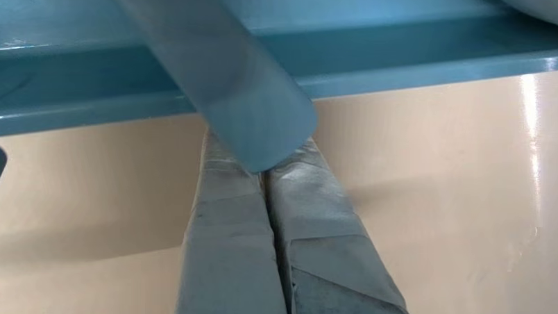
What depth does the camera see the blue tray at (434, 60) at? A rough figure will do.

11 centimetres

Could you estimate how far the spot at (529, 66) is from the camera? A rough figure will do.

11 centimetres

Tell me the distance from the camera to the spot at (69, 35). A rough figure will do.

10 centimetres

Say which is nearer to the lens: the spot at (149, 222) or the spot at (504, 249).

the spot at (149, 222)

